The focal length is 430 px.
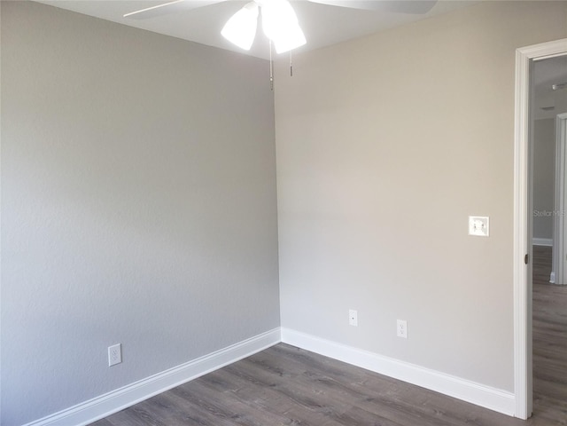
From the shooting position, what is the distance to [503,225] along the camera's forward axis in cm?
246

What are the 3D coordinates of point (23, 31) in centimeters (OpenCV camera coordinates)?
(-135, -94, 224)

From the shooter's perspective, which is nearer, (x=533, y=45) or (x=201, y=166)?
(x=533, y=45)

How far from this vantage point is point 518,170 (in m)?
2.36

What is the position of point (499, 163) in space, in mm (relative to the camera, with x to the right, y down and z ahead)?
(1230, -280, 2455)

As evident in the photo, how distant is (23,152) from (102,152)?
42cm

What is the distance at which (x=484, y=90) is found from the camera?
2486 millimetres

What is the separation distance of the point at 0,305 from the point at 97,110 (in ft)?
3.89

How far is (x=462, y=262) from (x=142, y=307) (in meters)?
2.04

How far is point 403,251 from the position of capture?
2904mm

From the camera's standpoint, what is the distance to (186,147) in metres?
3.00

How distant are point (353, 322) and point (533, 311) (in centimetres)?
239

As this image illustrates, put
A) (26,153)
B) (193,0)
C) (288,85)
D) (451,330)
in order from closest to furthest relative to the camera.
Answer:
(193,0) < (26,153) < (451,330) < (288,85)

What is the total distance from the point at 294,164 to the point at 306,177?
0.52 feet

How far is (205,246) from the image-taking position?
3.15 meters

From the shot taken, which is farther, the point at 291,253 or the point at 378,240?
the point at 291,253

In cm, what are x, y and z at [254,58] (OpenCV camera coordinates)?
(-23, -123, 343)

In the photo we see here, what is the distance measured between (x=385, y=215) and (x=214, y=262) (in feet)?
4.24

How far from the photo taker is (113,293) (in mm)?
2648

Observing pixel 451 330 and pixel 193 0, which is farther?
pixel 451 330

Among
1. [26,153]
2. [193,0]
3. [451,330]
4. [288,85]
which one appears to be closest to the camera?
[193,0]

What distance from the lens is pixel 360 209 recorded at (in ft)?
10.2

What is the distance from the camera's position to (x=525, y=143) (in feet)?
7.65
